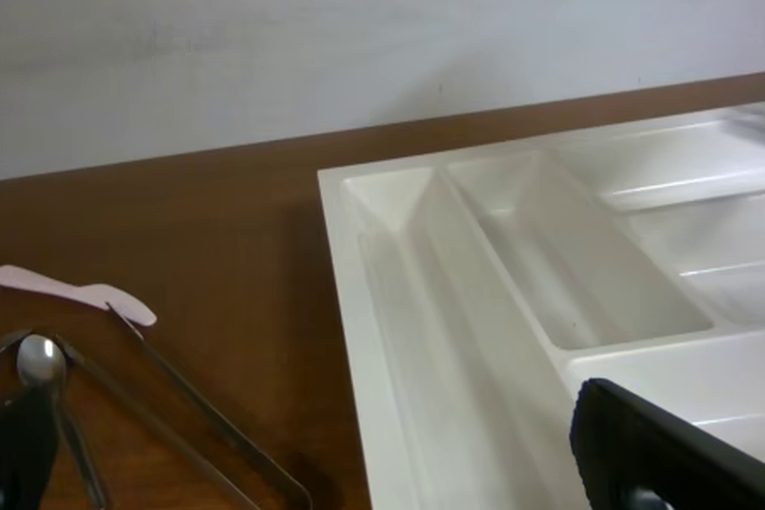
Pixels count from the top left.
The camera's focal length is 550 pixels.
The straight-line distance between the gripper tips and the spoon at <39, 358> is 30.7 cm.
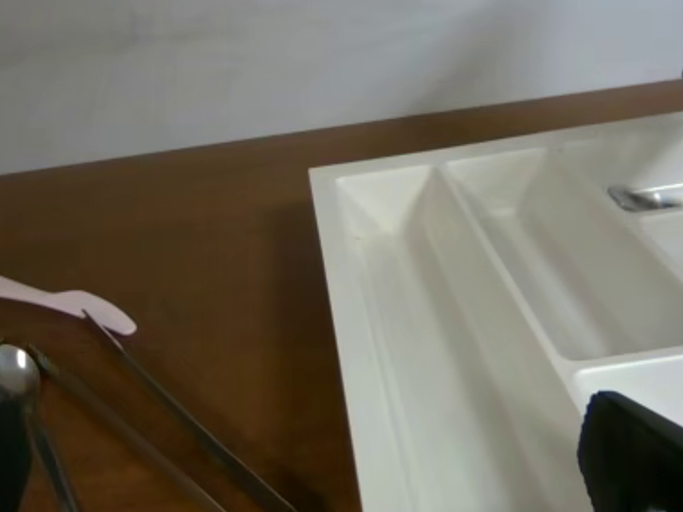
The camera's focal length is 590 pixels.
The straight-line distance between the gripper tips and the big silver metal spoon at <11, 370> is 30.7 cm.
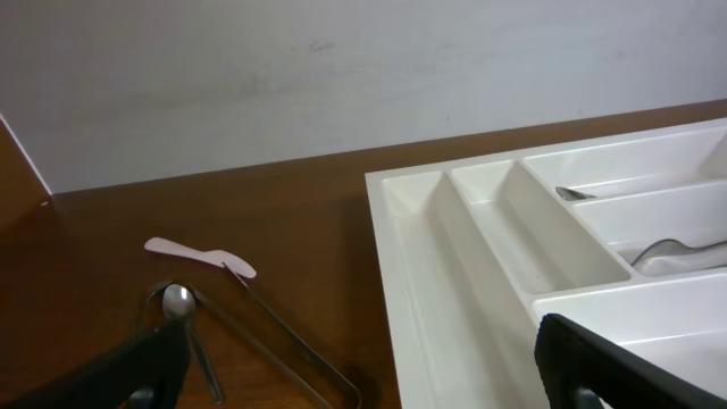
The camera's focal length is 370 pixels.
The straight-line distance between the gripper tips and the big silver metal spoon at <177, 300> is 30.7 cm.
